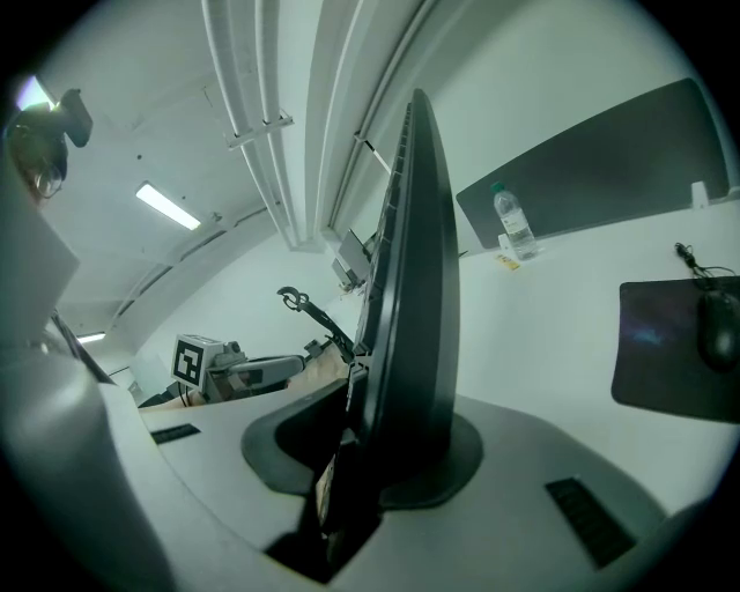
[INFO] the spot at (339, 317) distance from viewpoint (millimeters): 1287
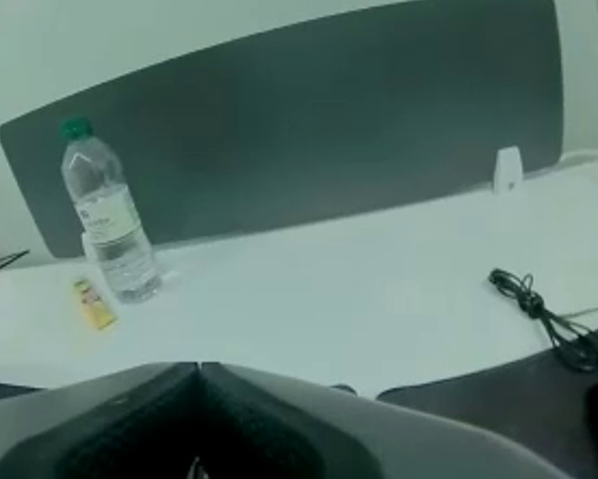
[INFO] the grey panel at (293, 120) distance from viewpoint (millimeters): 374
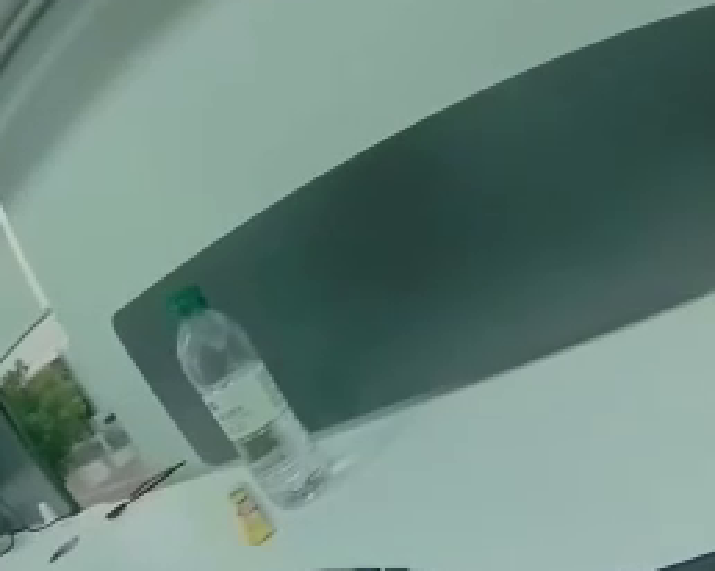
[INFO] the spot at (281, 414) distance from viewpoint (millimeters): 354
